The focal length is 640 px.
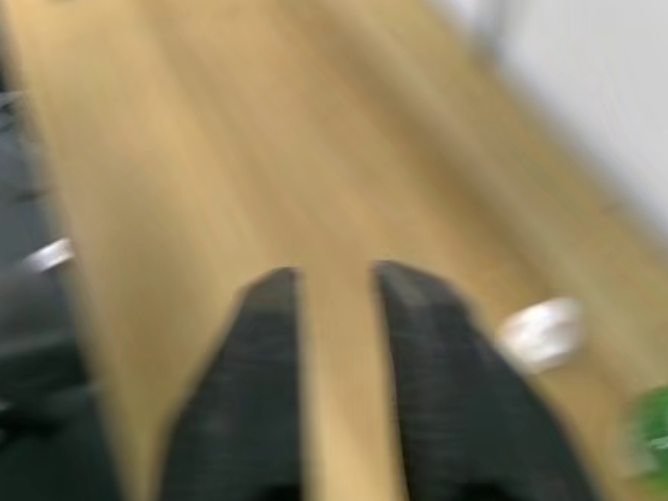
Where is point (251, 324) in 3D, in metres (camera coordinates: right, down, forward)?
(-0.010, 0.009, 0.076)

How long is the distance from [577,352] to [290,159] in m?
0.20

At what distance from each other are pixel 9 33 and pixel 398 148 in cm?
33.2

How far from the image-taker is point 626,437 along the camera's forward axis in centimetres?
31.8

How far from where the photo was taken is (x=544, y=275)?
1.191 feet

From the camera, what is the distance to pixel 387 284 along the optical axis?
0.287 ft

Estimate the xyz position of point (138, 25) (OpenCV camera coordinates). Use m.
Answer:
(-0.153, -0.175, 0.479)

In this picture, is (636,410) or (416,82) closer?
(636,410)

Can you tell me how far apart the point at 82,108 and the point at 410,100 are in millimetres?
232

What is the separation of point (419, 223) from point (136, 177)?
0.19m

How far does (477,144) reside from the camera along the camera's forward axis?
0.41m

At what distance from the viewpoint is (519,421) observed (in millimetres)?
68

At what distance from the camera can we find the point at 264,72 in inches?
17.58

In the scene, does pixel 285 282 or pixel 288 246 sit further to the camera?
pixel 288 246

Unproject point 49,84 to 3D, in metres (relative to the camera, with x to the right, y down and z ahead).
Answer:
(-0.213, -0.124, 0.456)

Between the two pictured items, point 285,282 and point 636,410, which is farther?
point 636,410

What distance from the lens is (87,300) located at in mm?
379

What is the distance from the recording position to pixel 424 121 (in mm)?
417

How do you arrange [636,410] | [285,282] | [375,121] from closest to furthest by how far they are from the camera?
[285,282] → [636,410] → [375,121]

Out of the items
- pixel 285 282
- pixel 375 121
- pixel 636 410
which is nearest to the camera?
pixel 285 282

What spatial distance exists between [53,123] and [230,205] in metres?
0.16

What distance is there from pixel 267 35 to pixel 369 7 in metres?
0.08

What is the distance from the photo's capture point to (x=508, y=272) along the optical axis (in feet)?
1.20
